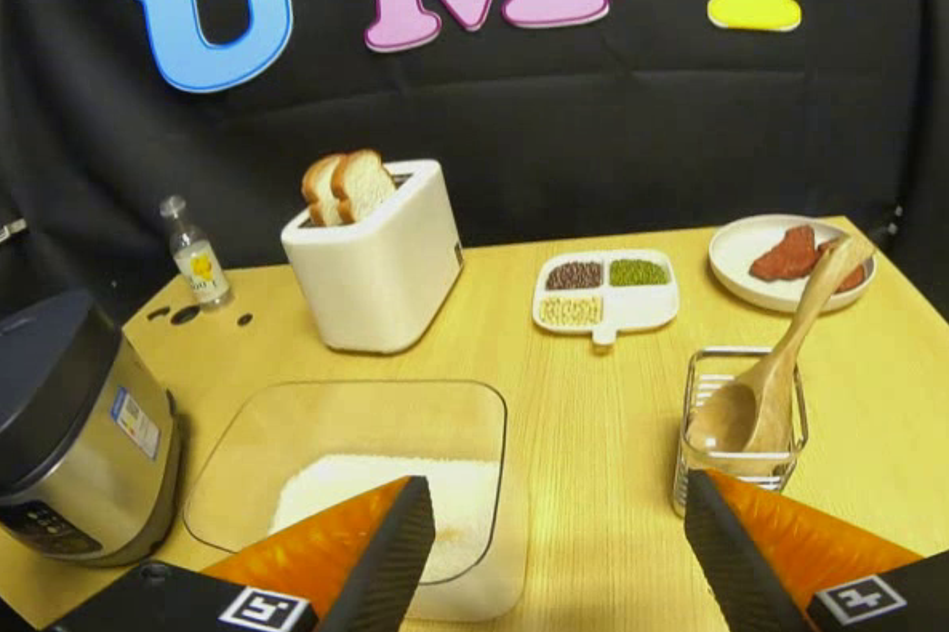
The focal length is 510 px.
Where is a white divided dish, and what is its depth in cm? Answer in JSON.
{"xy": [594, 308], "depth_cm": 57.6}
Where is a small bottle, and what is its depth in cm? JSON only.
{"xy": [197, 260], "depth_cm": 63.3}
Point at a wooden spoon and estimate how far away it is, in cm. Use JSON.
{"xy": [744, 416], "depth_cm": 30.6}
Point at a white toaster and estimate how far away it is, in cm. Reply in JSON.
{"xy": [381, 264], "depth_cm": 51.7}
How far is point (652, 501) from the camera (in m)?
0.340
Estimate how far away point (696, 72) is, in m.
0.757
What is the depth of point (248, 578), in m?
0.073
